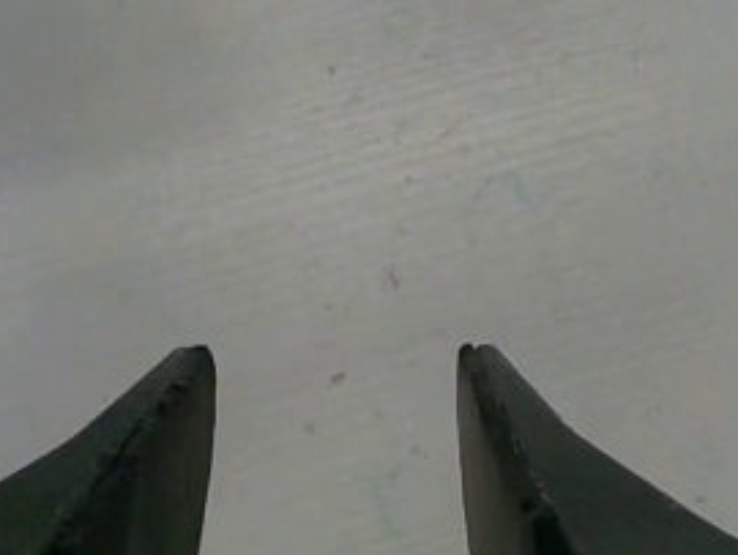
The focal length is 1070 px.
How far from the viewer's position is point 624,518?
0.089 meters

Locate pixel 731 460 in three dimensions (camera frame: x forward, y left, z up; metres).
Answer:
(0.323, -0.109, -0.055)

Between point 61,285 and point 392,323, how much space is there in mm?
83

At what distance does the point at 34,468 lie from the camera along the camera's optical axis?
0.103 meters

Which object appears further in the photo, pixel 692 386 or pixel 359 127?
pixel 692 386

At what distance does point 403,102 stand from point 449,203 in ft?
0.098

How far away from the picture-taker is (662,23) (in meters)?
0.269

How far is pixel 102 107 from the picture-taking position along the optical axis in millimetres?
244

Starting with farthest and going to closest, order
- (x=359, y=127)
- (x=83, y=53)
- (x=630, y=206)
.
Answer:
(x=630, y=206) → (x=359, y=127) → (x=83, y=53)

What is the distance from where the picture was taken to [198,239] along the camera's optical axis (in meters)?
0.260

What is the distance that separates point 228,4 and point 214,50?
0.011 meters

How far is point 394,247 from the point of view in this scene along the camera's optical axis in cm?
27.3

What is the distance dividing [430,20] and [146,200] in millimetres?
81

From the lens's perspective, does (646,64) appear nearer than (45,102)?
No

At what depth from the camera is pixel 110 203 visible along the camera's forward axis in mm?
252

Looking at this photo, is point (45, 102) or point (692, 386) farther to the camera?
point (692, 386)

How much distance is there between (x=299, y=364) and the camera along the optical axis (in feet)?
0.912

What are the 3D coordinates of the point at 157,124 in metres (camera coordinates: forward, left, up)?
(0.248, 0.049, 0.036)

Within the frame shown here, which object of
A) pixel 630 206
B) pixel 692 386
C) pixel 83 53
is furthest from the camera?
pixel 692 386

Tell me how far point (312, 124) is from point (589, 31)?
74 mm

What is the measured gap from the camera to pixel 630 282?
29.3 cm

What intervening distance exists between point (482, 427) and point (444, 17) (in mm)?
158

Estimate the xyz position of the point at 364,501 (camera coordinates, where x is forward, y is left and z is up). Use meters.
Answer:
(0.297, 0.001, -0.060)
